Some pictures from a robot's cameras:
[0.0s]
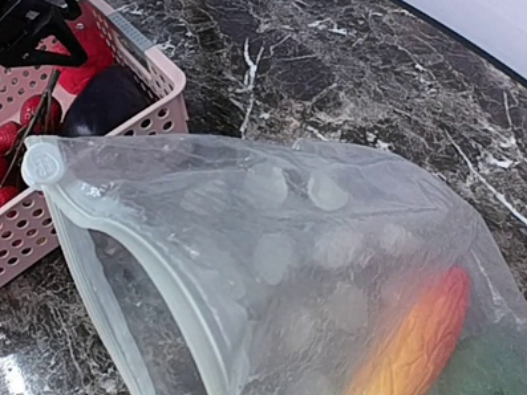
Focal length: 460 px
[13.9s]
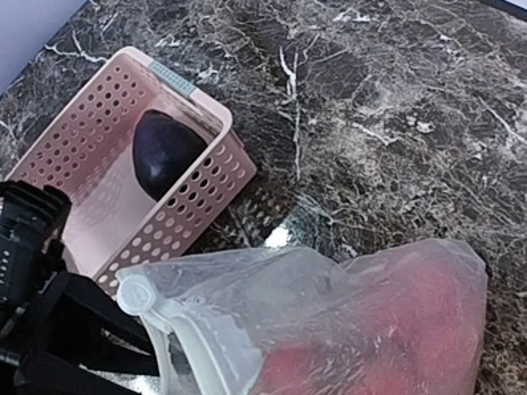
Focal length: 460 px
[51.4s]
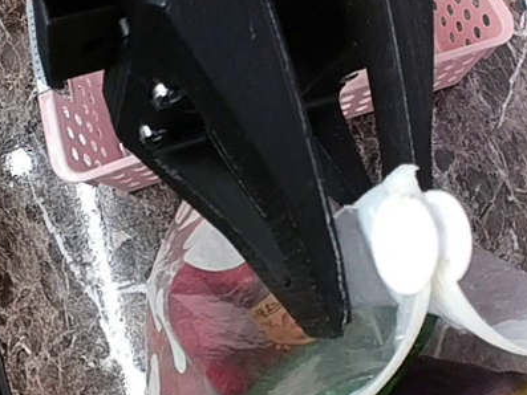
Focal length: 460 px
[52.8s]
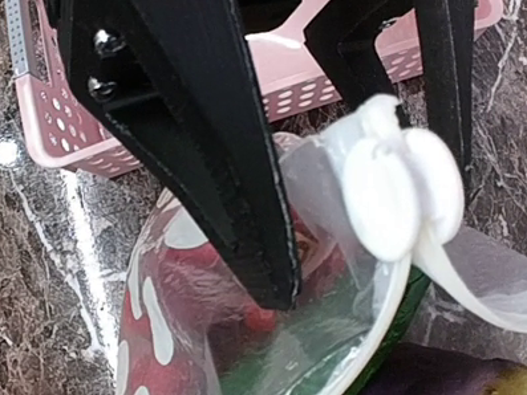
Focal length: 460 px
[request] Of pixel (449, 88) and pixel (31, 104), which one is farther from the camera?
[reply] pixel (31, 104)
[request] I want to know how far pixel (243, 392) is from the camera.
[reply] roughly 8.8 cm
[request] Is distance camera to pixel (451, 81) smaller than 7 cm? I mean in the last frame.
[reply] no
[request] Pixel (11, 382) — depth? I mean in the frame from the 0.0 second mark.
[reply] roughly 29.2 cm
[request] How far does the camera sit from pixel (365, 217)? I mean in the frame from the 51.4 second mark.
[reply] roughly 8.3 cm
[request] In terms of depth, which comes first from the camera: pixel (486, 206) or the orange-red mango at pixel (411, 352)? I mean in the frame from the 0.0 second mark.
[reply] the orange-red mango at pixel (411, 352)
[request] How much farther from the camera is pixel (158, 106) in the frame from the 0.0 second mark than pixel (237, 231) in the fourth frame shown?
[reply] 22.9 cm
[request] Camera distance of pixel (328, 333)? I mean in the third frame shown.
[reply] roughly 9.5 cm
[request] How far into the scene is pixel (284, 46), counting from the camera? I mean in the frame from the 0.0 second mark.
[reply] roughly 45.4 cm
